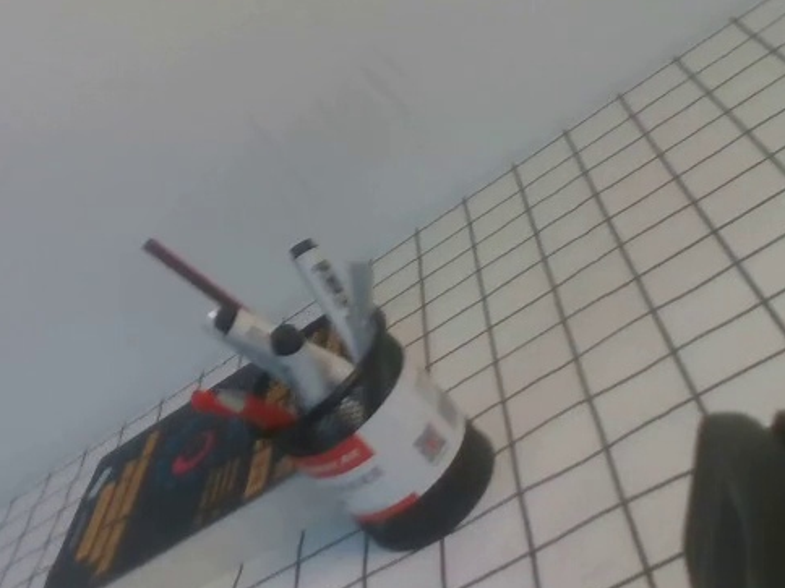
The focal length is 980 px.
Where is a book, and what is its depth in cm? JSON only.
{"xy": [195, 496], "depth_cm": 61.9}
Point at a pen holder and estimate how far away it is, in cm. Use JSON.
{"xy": [386, 443], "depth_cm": 46.3}
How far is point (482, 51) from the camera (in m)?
0.735
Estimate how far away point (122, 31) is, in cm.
73.5
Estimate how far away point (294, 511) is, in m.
0.564
